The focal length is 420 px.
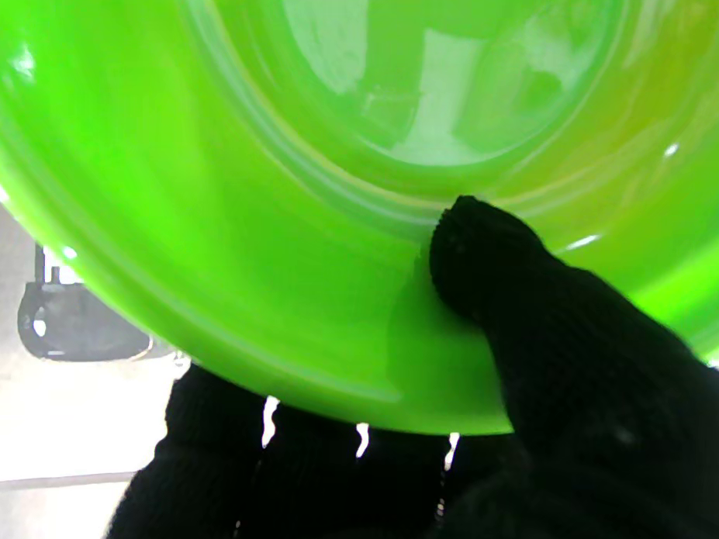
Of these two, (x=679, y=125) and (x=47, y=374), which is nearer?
(x=679, y=125)

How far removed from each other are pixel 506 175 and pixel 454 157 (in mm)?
16

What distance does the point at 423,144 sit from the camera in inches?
4.59

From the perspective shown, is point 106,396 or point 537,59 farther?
point 106,396

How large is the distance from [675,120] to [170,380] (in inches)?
13.44

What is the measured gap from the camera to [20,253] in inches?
12.62

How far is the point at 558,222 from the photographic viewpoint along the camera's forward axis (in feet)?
0.368

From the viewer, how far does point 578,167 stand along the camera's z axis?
11.3cm

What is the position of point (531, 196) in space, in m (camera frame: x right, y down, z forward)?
(0.048, -0.020, 0.116)

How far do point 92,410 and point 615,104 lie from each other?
14.88 inches

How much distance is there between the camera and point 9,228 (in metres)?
0.320

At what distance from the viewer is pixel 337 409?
0.257 feet

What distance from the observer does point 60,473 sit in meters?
0.331

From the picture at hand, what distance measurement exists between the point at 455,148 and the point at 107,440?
1.137ft

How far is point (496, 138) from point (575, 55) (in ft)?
0.096

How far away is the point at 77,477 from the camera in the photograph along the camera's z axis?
33.2 centimetres

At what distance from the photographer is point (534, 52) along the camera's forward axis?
11.2 cm

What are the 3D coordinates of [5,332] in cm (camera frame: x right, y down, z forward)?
(-26.0, 4.6, 32.2)

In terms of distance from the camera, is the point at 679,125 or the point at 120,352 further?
the point at 120,352

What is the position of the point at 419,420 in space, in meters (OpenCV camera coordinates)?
(0.011, 0.028, 0.078)

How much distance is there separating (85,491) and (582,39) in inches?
16.60
